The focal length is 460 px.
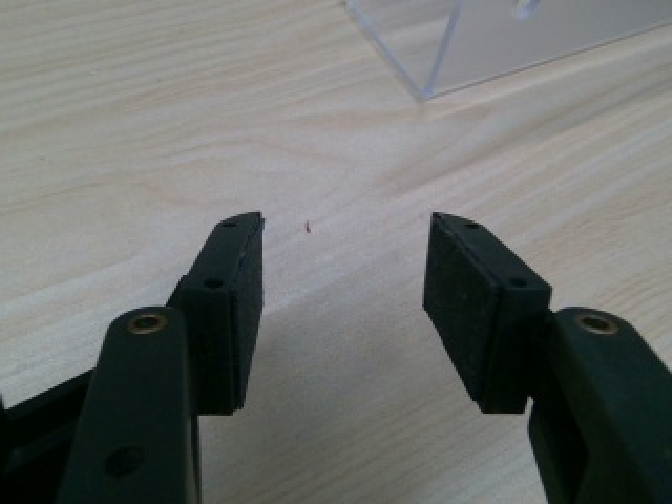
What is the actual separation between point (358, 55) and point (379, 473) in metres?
0.14

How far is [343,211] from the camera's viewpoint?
14.1 centimetres

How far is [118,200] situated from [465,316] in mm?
105

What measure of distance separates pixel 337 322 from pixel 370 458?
0.114ft

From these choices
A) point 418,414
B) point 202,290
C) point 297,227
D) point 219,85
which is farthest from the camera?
point 219,85

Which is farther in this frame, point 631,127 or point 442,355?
point 631,127

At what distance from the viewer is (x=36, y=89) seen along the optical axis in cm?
15.3

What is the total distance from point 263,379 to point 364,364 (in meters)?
0.03

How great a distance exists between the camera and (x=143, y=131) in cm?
14.8

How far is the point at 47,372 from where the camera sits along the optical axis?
10.9cm

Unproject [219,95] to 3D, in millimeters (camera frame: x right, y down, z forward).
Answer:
(-41, -55, 159)

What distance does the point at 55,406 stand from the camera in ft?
0.20

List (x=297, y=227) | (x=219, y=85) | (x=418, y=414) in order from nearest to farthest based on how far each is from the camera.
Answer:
(x=418, y=414) < (x=297, y=227) < (x=219, y=85)

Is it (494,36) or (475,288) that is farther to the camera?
(494,36)

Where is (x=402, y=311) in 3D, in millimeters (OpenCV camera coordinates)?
(18, 16, 126)

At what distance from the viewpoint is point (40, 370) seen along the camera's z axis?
109 millimetres

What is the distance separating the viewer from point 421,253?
5.35 inches

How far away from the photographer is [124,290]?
121 mm

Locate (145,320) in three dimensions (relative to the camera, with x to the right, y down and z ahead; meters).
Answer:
(-0.030, 0.011, 0.070)

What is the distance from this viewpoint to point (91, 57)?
16.2 centimetres

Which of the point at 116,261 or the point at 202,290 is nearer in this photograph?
the point at 202,290

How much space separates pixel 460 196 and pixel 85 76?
0.14 meters

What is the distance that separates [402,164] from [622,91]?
0.10 meters
